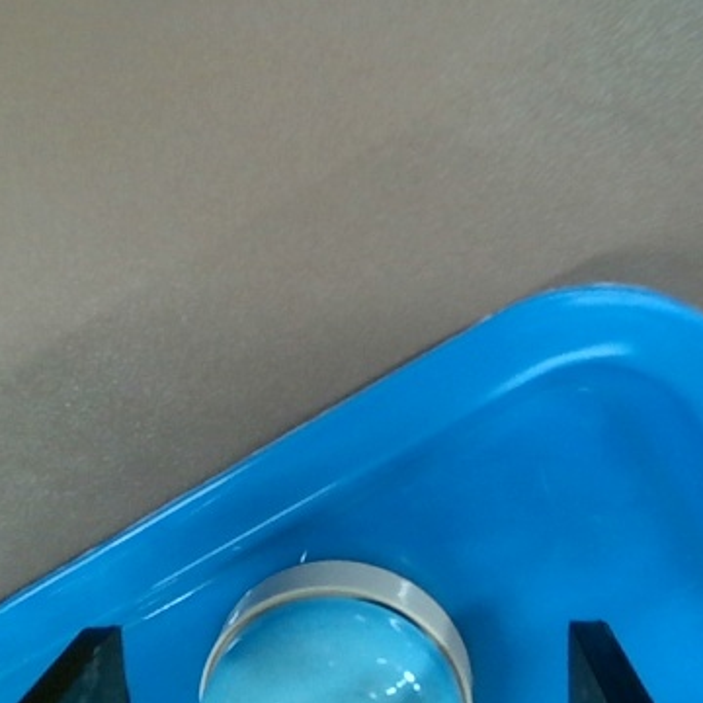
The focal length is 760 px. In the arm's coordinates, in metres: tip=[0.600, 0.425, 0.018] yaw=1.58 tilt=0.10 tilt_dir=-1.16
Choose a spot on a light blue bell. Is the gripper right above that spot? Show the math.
Light blue bell: at (332, 700)
Going straight down, the gripper lands at: (345, 637)
Error right in the image ≈ -0.001 m
Error up in the image ≈ -0.006 m
Image right, in the arm's axes = (cos(yaw), sin(yaw)) = (cos(1.58), sin(1.58)) = (-0.009, 1.000)
Image up, in the arm's axes = (-sin(yaw), cos(yaw)) = (-1.000, -0.009)
Move = error right · image right + error up · image up = -0.001 · (-0.009, 1.000) + (-0.006) · (-1.000, -0.009) = (0.006, -0.001) m
Goal = tip + move = (0.600, 0.425) + (0.006, -0.001) = (0.606, 0.424) m
Distance to move = √(0.006² + (-0.001)²) = 0.006 m
Lined up (within 0.02 m)? 0.006 < 0.02, so yes
